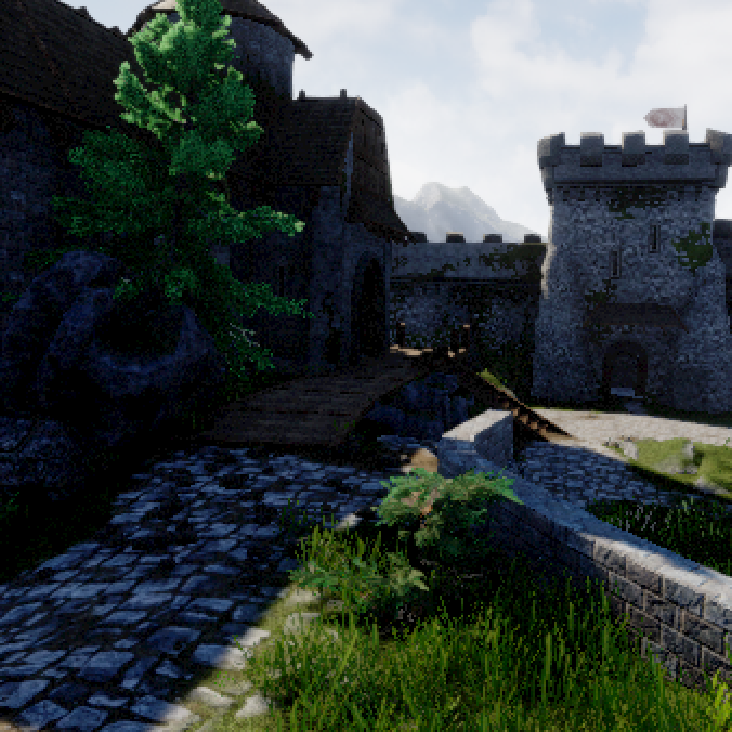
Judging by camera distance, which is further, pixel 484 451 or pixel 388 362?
pixel 388 362

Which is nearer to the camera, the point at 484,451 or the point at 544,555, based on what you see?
the point at 544,555

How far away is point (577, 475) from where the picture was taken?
59.1ft

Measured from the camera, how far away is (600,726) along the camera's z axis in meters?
4.34

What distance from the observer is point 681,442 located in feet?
63.5

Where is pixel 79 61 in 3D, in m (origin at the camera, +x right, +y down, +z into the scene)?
(-6.26, -6.71, 14.99)

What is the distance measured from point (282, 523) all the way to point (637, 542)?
375 centimetres

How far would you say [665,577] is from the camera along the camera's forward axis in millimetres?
5370

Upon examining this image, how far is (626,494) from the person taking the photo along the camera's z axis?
53.9 ft

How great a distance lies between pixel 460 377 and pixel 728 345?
1021 inches

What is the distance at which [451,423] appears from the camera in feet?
60.8

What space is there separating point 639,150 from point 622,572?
41.3 metres

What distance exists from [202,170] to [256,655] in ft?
30.8

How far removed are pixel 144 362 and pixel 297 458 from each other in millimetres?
2796

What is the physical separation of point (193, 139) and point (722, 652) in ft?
34.8

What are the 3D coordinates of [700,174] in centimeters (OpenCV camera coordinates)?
(2074, -1191, 4082)

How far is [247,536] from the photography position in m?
7.91

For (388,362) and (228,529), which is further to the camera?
(388,362)

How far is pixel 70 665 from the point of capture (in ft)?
17.5

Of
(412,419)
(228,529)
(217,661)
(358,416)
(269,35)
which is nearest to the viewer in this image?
(217,661)

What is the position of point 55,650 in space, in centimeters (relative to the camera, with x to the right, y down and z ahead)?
(-236, 215, 569)

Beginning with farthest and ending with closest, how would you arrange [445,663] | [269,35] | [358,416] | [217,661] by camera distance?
[269,35]
[358,416]
[217,661]
[445,663]

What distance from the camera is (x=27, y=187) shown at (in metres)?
13.3
